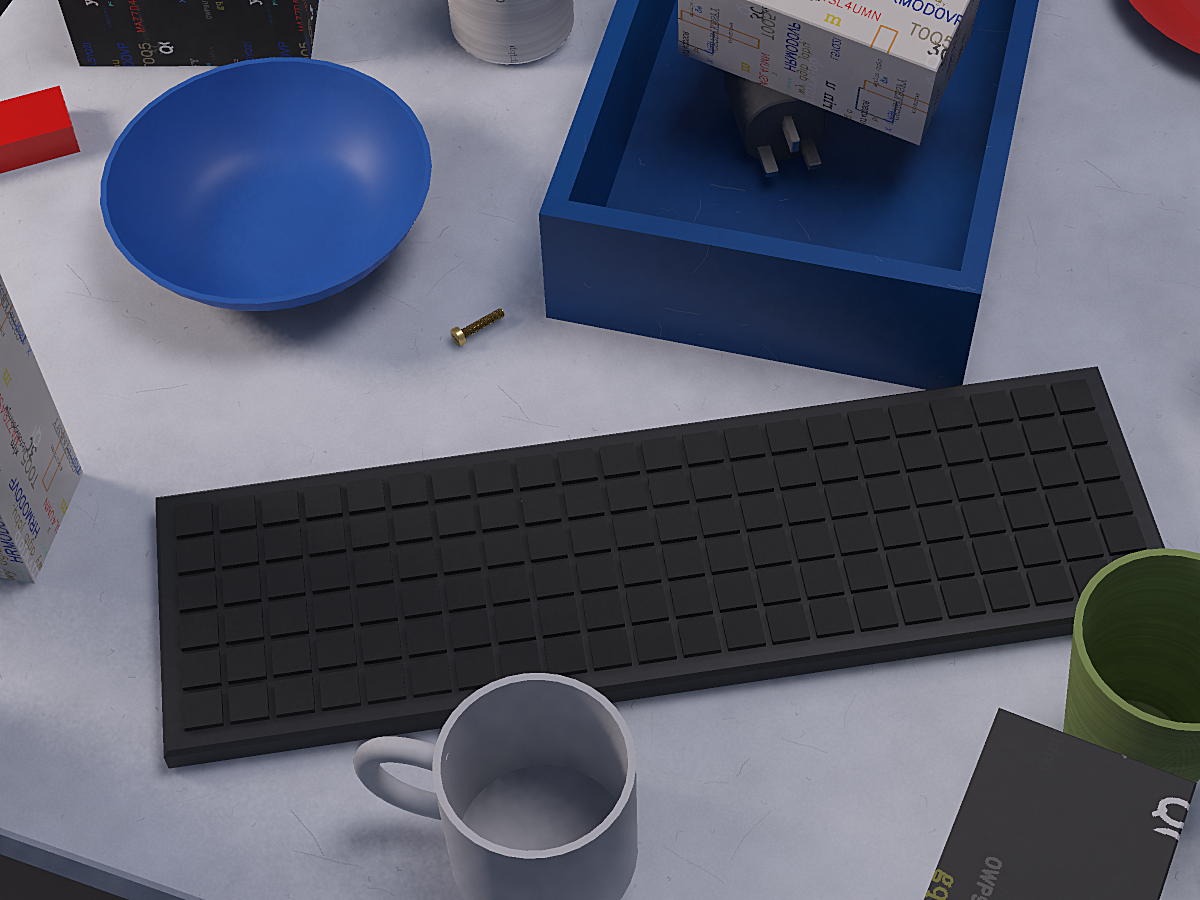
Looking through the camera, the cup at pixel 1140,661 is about 0.820 m away.
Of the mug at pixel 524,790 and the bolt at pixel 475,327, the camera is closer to the mug.
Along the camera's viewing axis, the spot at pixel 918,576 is 0.862 m out.
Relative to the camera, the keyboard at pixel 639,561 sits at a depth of 0.870 m.
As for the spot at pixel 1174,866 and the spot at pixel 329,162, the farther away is the spot at pixel 329,162.
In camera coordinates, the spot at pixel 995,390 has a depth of 0.921 m.
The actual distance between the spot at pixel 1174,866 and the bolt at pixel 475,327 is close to 0.397 m.
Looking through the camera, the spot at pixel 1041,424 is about 0.906 m away.
